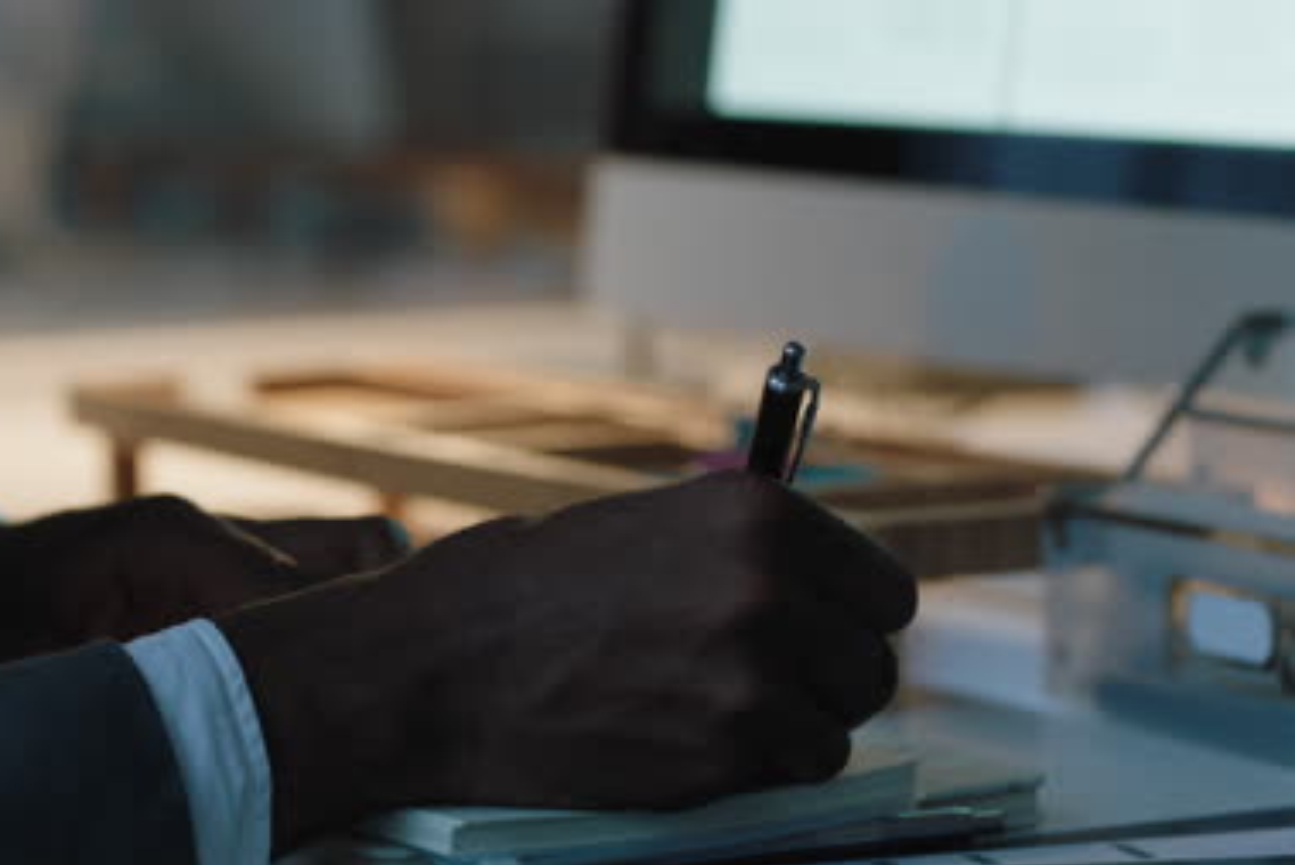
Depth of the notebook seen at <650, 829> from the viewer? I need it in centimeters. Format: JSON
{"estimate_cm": 81.4}
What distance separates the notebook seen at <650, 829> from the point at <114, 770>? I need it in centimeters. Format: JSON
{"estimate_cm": 12.7}
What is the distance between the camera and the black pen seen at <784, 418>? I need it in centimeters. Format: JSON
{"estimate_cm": 84.0}
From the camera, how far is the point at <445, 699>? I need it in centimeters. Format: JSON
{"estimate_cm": 81.8}
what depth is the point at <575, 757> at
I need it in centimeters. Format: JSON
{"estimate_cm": 81.0}
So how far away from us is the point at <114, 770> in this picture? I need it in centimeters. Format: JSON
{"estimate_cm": 79.5}
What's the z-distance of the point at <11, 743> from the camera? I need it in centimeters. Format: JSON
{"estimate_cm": 79.3}
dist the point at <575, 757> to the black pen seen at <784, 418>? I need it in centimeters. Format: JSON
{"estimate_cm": 9.9}
